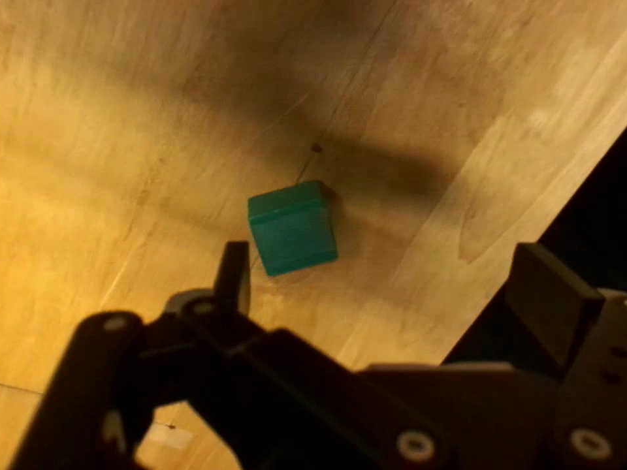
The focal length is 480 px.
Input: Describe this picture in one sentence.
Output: A black gripper is held over a wooden surface with a small green block on it.
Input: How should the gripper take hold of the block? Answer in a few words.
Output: Grip it gently on opposite sides.
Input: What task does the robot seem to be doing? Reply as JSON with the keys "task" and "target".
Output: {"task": "reaching to pick up an object", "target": "green block"}
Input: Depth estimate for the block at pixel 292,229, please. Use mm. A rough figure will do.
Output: 254
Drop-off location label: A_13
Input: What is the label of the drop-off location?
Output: The drop-off location label is A_13.
